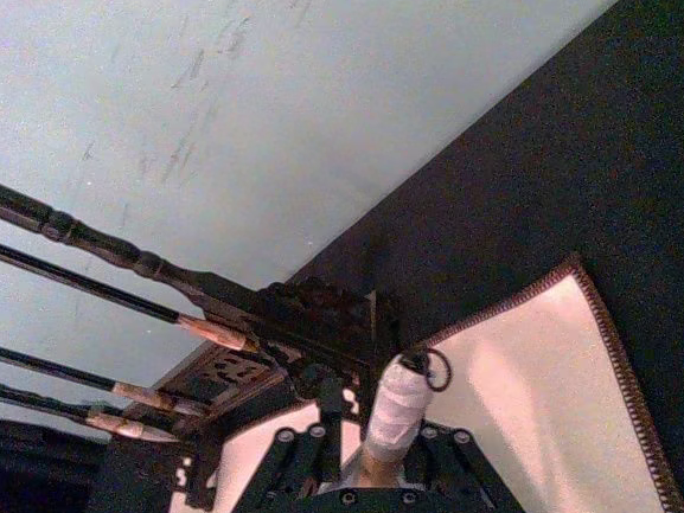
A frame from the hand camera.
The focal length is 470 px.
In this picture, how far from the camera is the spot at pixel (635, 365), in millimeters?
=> The depth is 182 millimeters.
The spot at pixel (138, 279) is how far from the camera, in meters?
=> The spot at pixel (138, 279) sits about 0.524 meters away.
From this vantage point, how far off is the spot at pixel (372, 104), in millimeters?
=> Approximately 336 millimeters.
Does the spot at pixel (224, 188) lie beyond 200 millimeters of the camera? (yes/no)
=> Yes.
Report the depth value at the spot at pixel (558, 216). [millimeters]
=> The spot at pixel (558, 216) sits about 242 millimeters away.
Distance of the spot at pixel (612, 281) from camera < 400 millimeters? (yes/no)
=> Yes.
